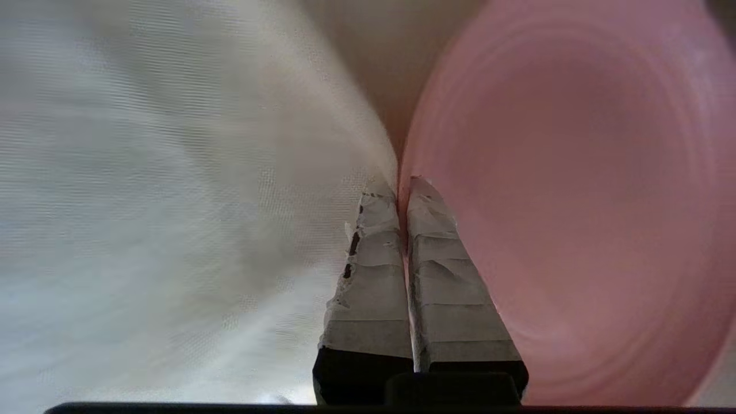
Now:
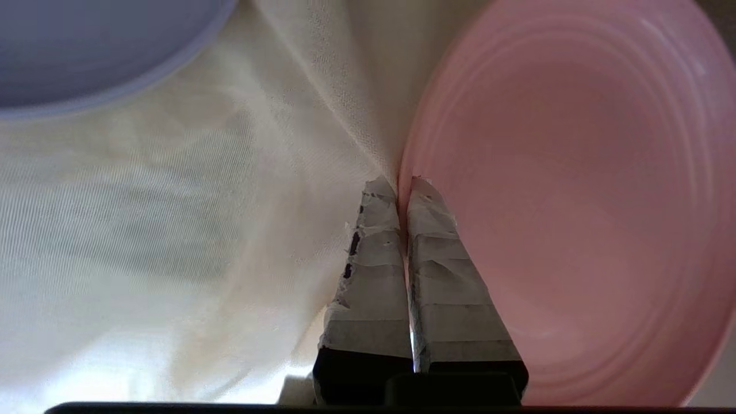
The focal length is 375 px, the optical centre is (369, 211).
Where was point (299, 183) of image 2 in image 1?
[197, 255]
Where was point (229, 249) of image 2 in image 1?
[93, 370]
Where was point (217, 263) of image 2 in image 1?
[76, 393]
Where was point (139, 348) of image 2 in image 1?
out of view
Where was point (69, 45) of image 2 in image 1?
out of view
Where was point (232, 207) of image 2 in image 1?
[82, 311]
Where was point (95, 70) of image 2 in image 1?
out of view
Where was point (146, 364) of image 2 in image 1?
out of view
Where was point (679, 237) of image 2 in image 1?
out of view
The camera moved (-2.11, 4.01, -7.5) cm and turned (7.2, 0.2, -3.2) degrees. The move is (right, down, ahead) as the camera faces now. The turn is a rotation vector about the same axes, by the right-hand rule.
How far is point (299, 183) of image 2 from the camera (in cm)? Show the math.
Match in image 1: (197, 255)
Lens distortion: small
Without the rotation = (197, 255) rotated by (-7.2, -0.2, 3.2) degrees = (188, 294)
Parallax in x = 188 − 299 = -111 px
Pixels from centre = 188 − 369 = -181 px
Depth = (focal length × move right − pixels from centre × move ahead) / parallax = (375 × (-2.11) − (-181) × (-7.5)) / (-111) = (-791.25 − 1357.5) / (-111) = -2148.75 / (-111) = 19.4 cm
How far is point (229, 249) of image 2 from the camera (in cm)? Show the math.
Match in image 1: (93, 370)
Lens distortion: small
Without the rotation = (93, 370) rotated by (-7.2, -0.2, 3.2) degrees = (63, 412)
Parallax in x = 63 − 229 = -166 px
Pixels from centre = 63 − 369 = -306 px
Depth = (focal length × move right − pixels from centre × move ahead) / parallax = (375 × (-2.11) − (-306) × (-7.5)) / (-166) = (-791.25 − 2295) / (-166) = -3086.25 / (-166) = 18.6 cm
